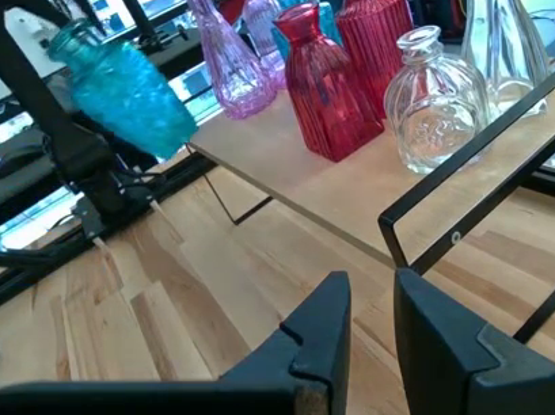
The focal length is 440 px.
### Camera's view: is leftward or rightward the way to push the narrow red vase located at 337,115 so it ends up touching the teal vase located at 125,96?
leftward

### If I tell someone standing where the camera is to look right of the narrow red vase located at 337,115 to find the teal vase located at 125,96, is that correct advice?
no

